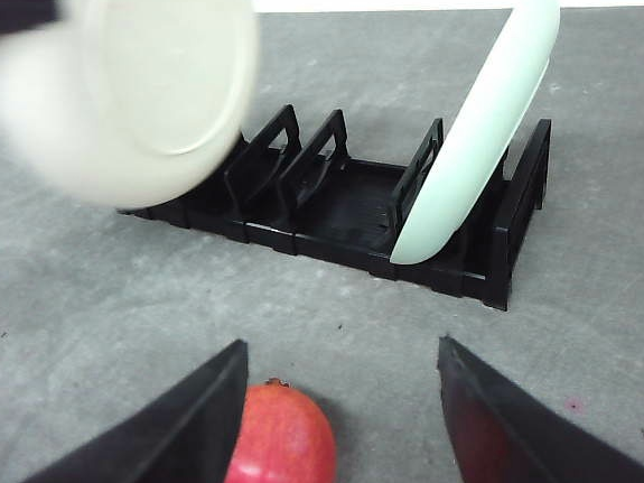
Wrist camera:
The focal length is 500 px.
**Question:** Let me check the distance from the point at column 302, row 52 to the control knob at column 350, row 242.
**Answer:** not in the image

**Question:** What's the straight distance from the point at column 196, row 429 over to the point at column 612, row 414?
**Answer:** 277 millimetres

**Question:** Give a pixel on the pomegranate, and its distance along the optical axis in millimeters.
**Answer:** column 278, row 449, 247 millimetres

